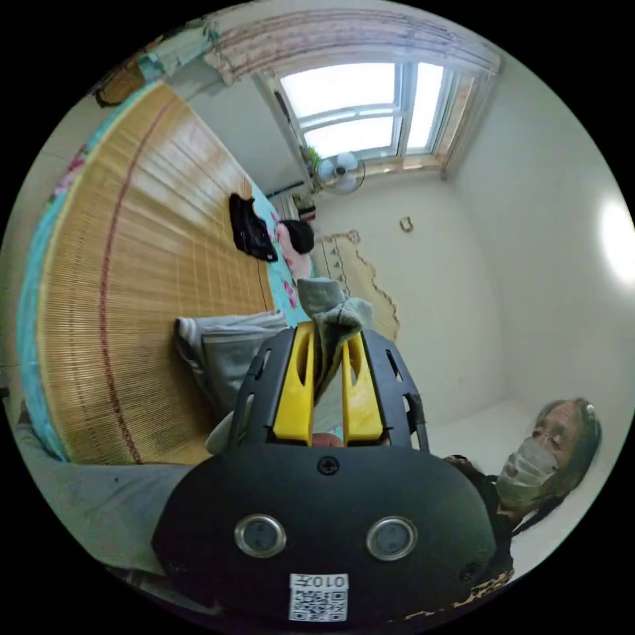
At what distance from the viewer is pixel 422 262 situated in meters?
2.064

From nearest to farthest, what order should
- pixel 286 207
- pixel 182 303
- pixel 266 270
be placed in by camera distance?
pixel 182 303 < pixel 266 270 < pixel 286 207

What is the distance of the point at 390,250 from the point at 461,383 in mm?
2034

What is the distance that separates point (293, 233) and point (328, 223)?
1183 mm

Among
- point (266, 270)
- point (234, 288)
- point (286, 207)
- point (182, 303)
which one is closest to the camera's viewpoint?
point (182, 303)

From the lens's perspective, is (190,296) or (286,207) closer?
(190,296)

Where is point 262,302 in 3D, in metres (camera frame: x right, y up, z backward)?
(-0.259, 0.097, -0.828)

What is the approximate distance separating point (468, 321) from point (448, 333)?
1.163ft

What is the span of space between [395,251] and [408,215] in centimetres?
57.4

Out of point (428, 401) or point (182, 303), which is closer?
point (182, 303)

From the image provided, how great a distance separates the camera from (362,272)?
2.131m

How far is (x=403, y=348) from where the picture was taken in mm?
2141

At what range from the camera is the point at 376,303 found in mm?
2095

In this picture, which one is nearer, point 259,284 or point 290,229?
point 259,284

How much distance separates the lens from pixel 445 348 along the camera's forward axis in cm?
207.5

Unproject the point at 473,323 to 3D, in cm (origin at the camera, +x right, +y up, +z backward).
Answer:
(205.0, 0.9, -198.2)

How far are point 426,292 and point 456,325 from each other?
0.608 m

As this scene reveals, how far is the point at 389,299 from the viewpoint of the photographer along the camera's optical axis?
2.115 meters

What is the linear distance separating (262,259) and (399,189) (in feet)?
7.796

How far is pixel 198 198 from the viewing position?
1.598 feet

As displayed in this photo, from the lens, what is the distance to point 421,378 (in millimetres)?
2147

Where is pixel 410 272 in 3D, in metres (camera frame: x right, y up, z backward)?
(1.117, 0.625, -2.092)

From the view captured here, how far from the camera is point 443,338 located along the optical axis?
207.2 centimetres
